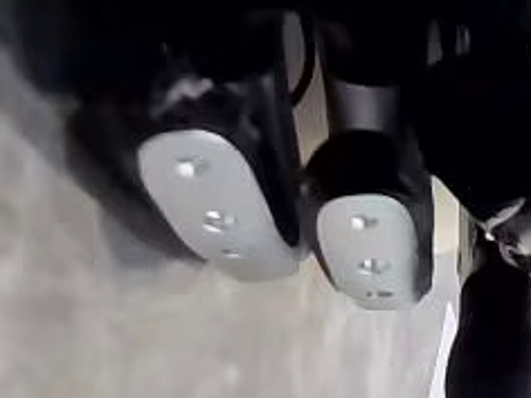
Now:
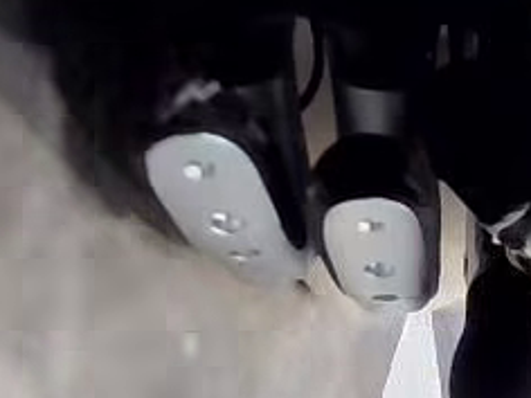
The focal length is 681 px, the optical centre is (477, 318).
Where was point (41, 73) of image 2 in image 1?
on the gripper
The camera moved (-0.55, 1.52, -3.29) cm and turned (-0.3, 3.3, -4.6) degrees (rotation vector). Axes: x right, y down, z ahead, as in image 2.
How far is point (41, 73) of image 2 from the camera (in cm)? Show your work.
In image 1: it moves with the camera, so can't triangulate
Estimated depth ≈ 7.2 cm
